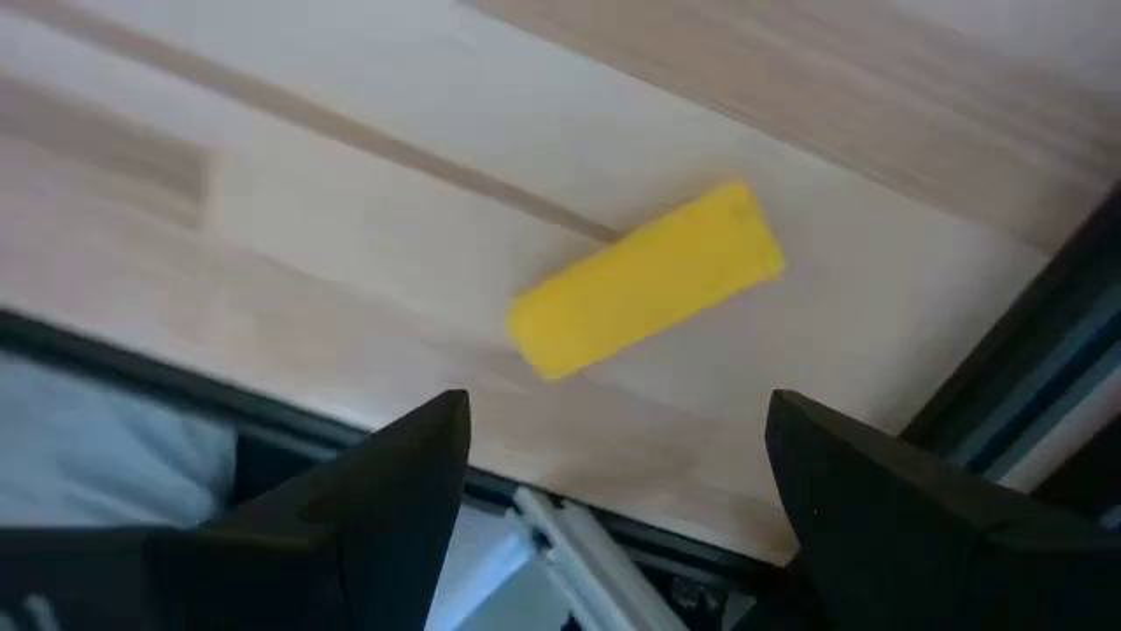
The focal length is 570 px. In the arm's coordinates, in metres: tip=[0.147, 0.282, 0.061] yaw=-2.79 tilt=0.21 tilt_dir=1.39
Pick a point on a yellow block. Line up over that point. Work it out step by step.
Yellow block: pixel (703, 253)
Going straight down, the gripper lands at: (627, 281)
Gap right in the image ≈ 0.020 m
Gap up in the image ≈ 0.009 m
Image right, in the arm's axes = (cos(yaw), sin(yaw)) = (cos(-2.79), sin(-2.79)) = (-0.939, -0.344)
Image up, in the arm's axes = (-sin(yaw), cos(yaw)) = (0.344, -0.939)
Move = gap right × image right + gap up × image up = 0.020 × (-0.939, -0.344) + 0.009 × (0.344, -0.939) = (-0.016, -0.015) m
New position = tip + move = (0.147, 0.282) + (-0.016, -0.015) = (0.131, 0.267) m
Length of the move = √((-0.016)² + (-0.015)²) = 0.022 m
Lined up already (within 0.02 m)? 0.022 ≥ 0.02, so no
